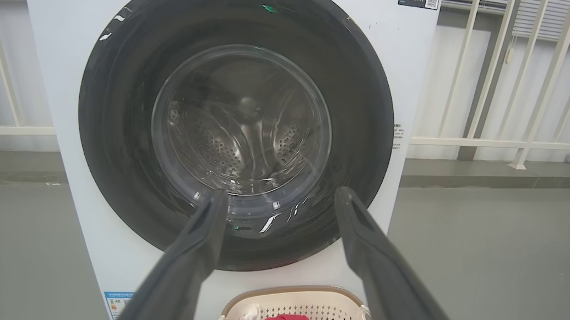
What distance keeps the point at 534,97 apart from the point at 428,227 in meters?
0.950

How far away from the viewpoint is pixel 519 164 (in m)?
1.482

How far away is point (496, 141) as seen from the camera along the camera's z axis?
56.27 inches

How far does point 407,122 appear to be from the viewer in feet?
1.535

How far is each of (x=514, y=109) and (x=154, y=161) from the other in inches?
68.21

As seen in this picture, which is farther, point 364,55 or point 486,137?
point 486,137

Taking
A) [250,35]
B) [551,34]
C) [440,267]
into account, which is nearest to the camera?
[250,35]

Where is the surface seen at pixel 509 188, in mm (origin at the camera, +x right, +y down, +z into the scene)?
(1292, 166, 1514)

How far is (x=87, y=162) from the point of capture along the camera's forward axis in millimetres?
421

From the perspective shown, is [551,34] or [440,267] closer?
[440,267]

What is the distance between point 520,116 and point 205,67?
1686 millimetres

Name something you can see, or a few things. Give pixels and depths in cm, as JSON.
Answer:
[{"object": "basket", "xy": [325, 312], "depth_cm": 60.9}, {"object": "door", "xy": [115, 124], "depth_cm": 41.4}]

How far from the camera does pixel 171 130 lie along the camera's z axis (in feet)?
1.558

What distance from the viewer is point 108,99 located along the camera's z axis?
0.395 meters

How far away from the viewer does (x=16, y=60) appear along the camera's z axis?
1169 millimetres

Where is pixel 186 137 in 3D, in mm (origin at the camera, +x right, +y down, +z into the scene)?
(-181, -41, 495)

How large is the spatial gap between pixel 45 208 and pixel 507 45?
2089 mm

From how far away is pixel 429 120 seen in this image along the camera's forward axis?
1475mm
